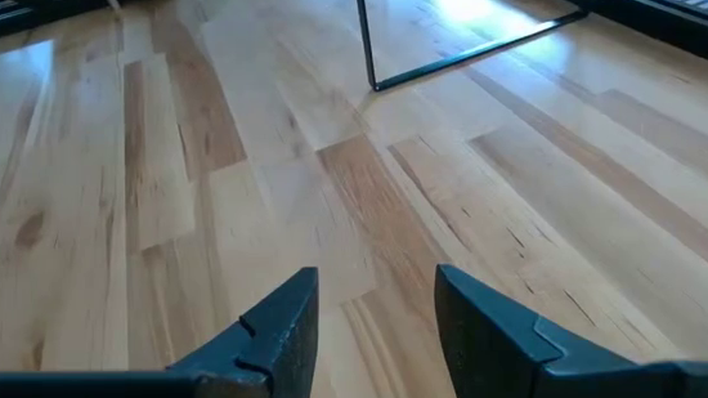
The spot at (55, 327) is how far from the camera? It's 214 mm away.
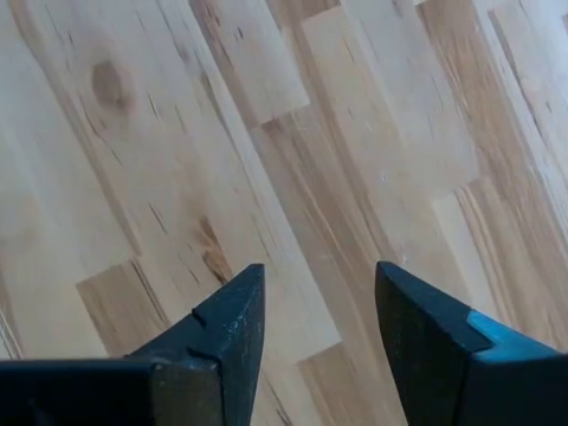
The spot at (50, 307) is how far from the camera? It's 228 mm away.
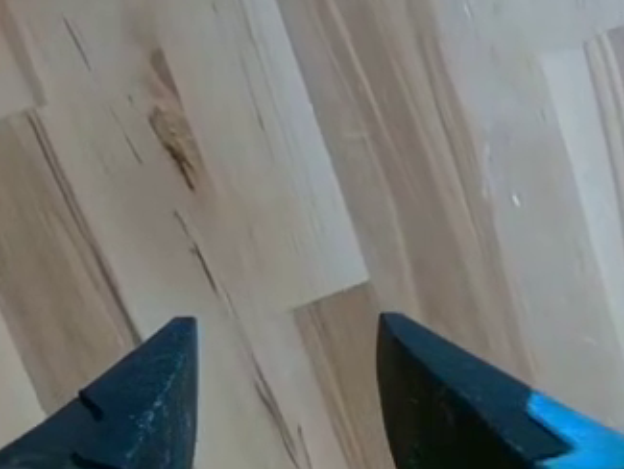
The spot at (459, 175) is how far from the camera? It's 245 mm away.
